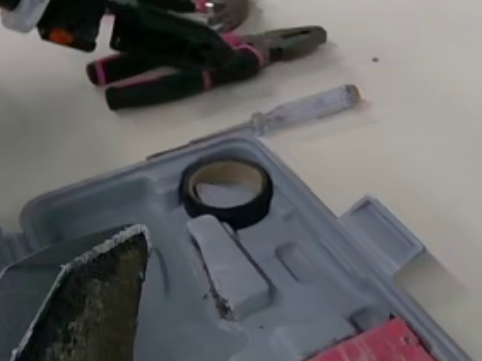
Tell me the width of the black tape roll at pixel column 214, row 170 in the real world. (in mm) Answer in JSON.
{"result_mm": 46}
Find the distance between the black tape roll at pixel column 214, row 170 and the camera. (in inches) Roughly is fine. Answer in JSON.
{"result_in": 13}
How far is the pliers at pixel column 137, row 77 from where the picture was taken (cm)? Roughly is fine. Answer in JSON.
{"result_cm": 40}
